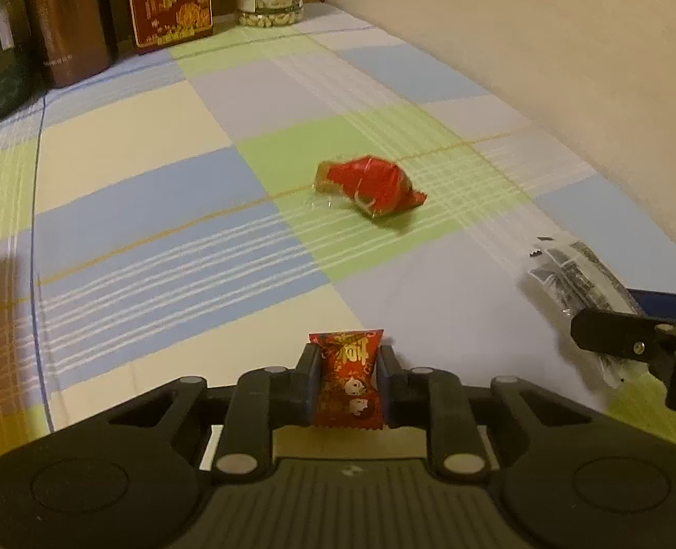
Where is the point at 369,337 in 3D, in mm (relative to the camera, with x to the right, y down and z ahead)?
(12, 25, 152)

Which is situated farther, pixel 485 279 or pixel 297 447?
pixel 485 279

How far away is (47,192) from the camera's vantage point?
24.1 centimetres

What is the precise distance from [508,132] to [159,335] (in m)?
0.338

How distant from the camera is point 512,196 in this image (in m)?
0.269

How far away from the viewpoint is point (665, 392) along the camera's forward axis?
0.172 m

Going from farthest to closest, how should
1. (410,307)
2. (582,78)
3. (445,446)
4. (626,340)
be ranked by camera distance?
(582,78) → (410,307) → (626,340) → (445,446)

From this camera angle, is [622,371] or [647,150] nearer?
[622,371]

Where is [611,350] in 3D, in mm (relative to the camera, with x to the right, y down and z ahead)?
(115, 34, 132)

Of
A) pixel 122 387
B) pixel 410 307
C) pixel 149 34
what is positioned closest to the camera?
pixel 122 387

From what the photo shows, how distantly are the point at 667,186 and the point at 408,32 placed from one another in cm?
38.0

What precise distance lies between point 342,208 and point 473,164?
123mm

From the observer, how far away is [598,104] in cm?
28.2

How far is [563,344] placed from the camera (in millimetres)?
194

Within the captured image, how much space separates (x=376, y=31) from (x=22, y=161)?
471 millimetres

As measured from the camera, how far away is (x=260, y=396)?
3.49 inches

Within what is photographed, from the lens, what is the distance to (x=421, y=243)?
0.232 m

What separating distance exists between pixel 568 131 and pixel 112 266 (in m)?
0.414

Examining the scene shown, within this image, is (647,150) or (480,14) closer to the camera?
(647,150)

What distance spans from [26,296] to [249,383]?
0.643 feet

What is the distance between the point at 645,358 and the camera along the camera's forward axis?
0.376 ft

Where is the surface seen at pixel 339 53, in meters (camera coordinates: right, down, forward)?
(0.000, -0.258, 0.404)

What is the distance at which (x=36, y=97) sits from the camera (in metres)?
0.334
